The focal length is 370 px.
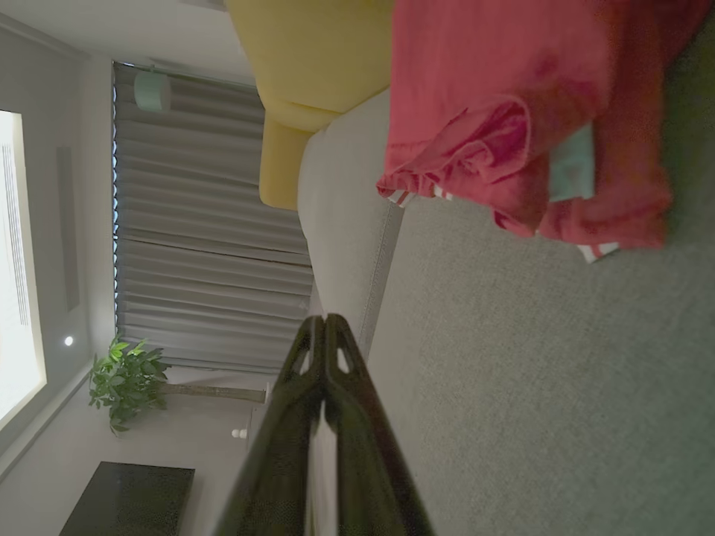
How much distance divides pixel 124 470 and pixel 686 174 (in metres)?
3.296

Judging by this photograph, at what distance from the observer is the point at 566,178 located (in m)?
0.139

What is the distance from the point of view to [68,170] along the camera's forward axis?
3.027m

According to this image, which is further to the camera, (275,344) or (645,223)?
(275,344)

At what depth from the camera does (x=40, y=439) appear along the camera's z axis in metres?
2.552

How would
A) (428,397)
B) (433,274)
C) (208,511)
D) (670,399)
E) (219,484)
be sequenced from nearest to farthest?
(670,399) → (428,397) → (433,274) → (208,511) → (219,484)

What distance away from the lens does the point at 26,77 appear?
2378 mm

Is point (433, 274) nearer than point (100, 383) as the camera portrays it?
Yes

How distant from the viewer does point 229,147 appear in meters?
3.387

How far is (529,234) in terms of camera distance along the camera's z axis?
0.448 feet

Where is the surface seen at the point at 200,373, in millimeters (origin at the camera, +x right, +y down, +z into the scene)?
(-1780, 1197, 3942)

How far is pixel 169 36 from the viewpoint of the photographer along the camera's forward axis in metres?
1.994

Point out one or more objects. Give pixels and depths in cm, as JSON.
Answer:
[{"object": "small pale teal tag", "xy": [571, 164], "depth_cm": 13.6}]

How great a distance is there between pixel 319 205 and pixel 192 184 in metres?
2.739

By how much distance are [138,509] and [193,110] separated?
10.515 feet

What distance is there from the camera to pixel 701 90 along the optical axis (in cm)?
12.6

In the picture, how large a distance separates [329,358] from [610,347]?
0.114 meters

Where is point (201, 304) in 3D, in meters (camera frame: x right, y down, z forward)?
(-1.667, 0.391, 3.765)
